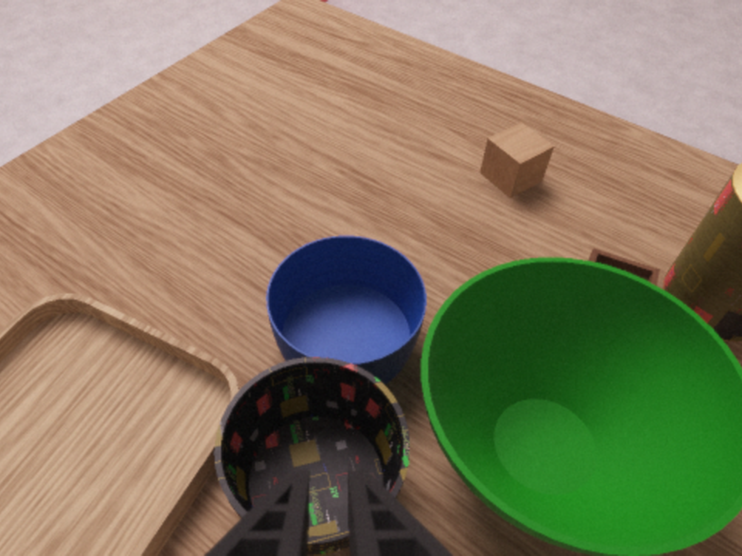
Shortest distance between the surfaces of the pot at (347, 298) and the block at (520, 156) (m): 0.145
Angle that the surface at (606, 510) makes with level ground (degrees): 49
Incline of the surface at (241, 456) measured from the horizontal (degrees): 78
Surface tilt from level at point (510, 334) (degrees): 55
